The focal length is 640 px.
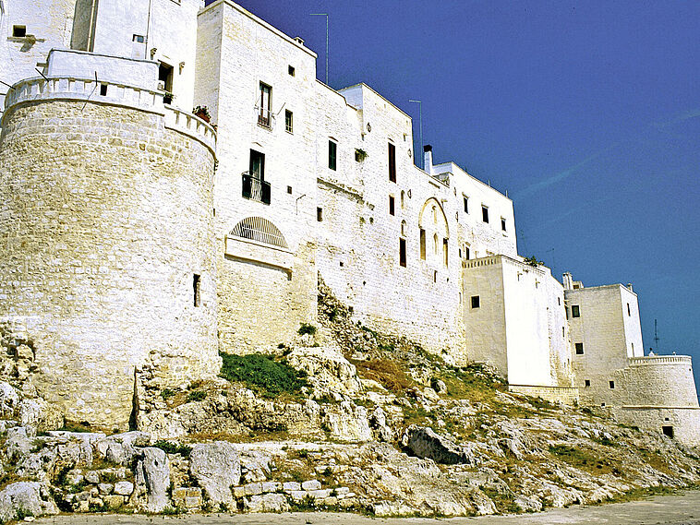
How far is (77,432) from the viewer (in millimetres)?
14898

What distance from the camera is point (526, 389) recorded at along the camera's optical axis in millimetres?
37312

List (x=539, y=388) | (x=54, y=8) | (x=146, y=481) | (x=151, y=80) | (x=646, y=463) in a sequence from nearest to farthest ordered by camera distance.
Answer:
1. (x=146, y=481)
2. (x=151, y=80)
3. (x=54, y=8)
4. (x=646, y=463)
5. (x=539, y=388)

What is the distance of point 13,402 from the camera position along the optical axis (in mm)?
14656

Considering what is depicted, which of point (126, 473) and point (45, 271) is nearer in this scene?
point (126, 473)

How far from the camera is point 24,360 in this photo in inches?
621

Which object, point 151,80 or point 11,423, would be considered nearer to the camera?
point 11,423

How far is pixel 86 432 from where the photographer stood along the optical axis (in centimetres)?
1525

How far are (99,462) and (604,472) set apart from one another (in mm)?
19134

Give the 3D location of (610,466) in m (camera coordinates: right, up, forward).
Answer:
(10.52, -8.23, 25.77)

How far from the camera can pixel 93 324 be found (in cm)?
1630

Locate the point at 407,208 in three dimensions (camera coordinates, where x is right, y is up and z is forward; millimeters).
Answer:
(3310, 3125, 36625)

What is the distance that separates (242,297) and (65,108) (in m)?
8.86

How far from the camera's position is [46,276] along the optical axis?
16.3m

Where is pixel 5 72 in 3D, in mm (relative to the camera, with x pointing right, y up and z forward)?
(-11721, 6465, 21703)

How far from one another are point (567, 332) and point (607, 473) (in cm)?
2206

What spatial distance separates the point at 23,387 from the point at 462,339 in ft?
92.6

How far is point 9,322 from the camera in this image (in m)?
16.1

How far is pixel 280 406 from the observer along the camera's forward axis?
18.6 meters

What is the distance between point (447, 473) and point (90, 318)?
10572mm

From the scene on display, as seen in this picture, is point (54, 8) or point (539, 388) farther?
point (539, 388)

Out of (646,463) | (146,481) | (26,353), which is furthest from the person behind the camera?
(646,463)

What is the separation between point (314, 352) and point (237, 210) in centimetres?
597
